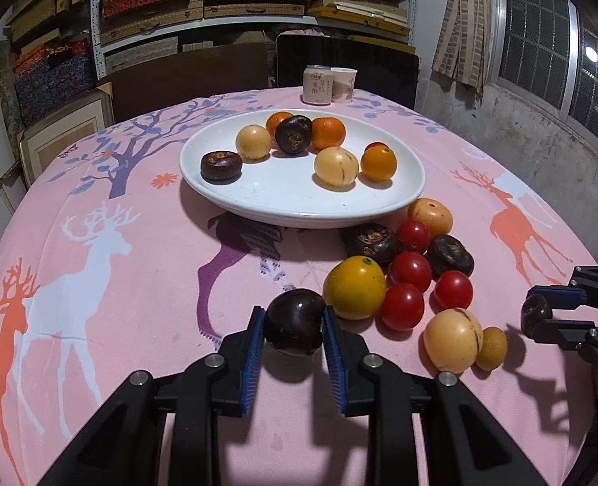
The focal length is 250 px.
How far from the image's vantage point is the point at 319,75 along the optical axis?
1.438 ft

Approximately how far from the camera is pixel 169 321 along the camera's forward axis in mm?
137

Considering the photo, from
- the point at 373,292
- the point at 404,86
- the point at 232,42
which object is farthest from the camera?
the point at 404,86

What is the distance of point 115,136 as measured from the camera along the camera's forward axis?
0.372 meters

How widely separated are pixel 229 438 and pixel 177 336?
68 millimetres

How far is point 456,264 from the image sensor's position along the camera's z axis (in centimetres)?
15.8

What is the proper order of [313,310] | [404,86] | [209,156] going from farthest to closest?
[404,86]
[209,156]
[313,310]

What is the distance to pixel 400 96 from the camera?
1380mm

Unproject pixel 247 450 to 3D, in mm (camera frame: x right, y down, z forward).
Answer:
(-25, 102, 90)

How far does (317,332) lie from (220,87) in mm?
1343

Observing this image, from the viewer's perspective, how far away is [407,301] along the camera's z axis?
13.1 cm

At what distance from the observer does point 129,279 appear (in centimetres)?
15.5

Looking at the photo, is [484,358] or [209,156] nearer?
[484,358]

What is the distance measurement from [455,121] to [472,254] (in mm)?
1595

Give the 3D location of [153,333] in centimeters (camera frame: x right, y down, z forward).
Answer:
(-9.0, 5.6, 12.9)

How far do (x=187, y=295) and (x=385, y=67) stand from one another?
1.655 m

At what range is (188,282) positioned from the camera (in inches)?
6.28

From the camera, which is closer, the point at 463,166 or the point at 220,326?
the point at 220,326

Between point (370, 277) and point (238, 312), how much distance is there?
0.269 ft

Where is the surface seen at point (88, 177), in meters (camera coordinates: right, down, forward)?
(-0.308, -0.102, 0.262)

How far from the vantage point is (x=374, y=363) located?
74 millimetres

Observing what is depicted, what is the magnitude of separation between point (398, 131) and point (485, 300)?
34.7cm

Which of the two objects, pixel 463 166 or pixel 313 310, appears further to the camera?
pixel 463 166
